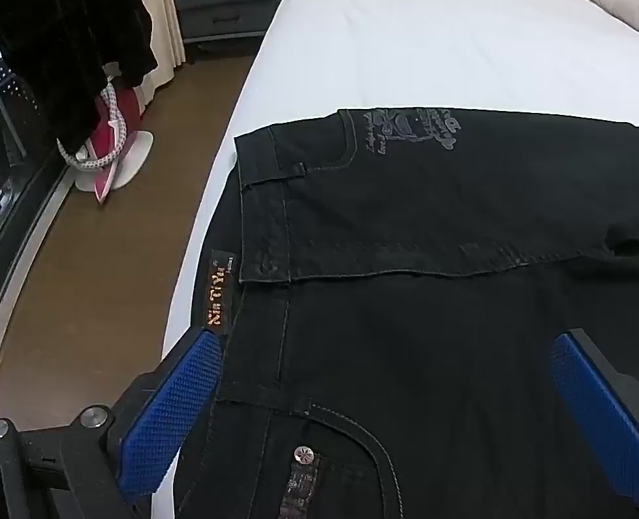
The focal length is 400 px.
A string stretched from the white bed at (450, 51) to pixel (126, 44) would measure 95.5 cm.
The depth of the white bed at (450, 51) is 53.1 cm.
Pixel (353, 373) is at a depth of 23.4 cm.
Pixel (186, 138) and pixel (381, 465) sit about 135.4 cm from each other.
